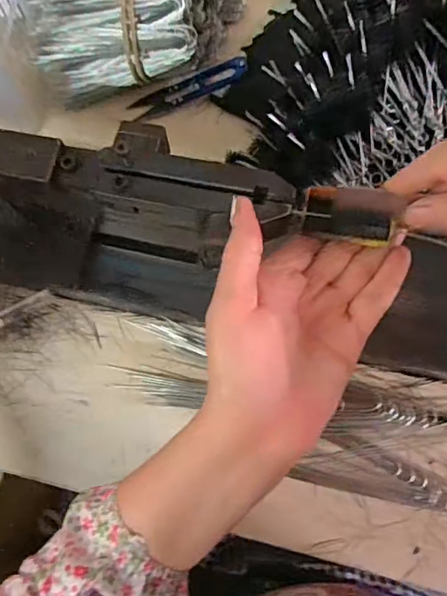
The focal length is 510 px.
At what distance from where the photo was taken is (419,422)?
41.1 cm

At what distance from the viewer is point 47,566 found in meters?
0.28

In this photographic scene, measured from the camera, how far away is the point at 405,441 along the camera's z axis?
0.41 metres

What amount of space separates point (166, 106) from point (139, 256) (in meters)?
0.16

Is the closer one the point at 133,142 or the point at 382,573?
the point at 133,142

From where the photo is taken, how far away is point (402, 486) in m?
0.40

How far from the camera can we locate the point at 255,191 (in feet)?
0.99

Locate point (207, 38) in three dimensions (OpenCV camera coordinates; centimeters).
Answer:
(-1.6, -23.2, 49.0)

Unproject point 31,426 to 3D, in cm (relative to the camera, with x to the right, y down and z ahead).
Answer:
(-16.8, 11.2, 43.0)

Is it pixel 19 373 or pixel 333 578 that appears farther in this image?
pixel 19 373

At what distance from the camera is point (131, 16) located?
45.5cm

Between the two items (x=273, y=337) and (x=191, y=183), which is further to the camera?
(x=191, y=183)

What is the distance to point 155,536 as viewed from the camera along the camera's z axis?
26.3cm

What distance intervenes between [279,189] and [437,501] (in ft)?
0.91

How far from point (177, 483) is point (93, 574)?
66 millimetres

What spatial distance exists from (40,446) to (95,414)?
2.20 inches

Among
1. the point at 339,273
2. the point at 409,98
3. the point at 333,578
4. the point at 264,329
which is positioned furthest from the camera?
the point at 409,98

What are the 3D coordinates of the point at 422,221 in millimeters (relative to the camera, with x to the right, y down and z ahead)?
(102, -38, 273)

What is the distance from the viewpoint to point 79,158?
31.7cm

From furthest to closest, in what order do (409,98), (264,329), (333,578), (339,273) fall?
1. (409,98)
2. (333,578)
3. (339,273)
4. (264,329)

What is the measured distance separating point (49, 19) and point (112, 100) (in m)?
0.09

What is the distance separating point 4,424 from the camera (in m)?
0.43

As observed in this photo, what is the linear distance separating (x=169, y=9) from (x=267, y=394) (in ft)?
1.18
